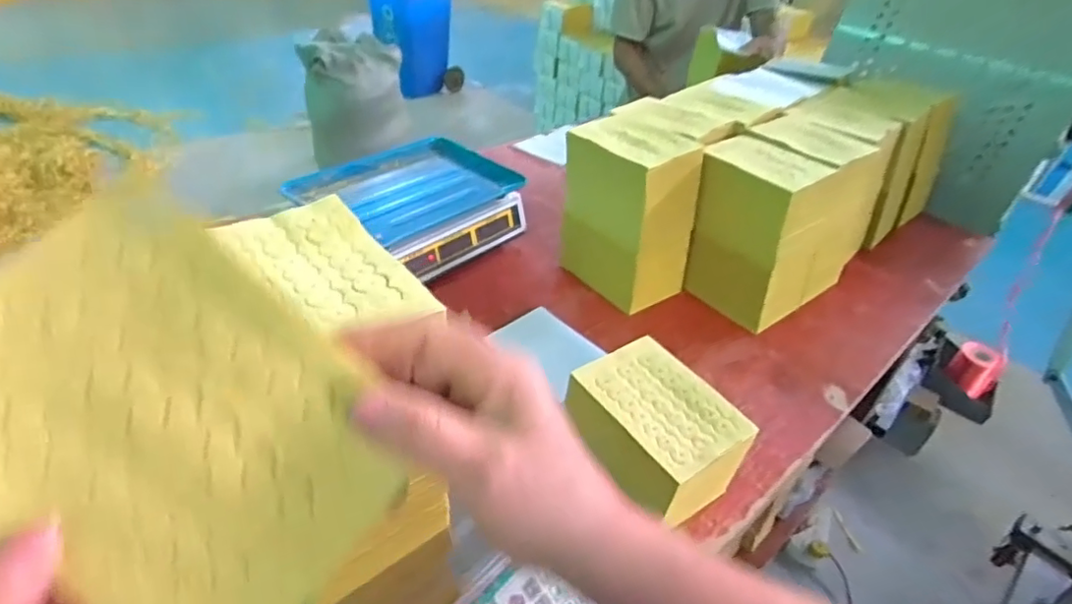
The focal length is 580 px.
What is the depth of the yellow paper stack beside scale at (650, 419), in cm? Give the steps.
Endpoints: (581, 366), (725, 490)
Real span ≈ 20.2 cm
Apparent span = √((725 - 581)² + (490 - 366)²) = 190 px
Distance from the camera = focal length × real span / apparent span = 580 × 20.2 / 190 = 61.7 cm
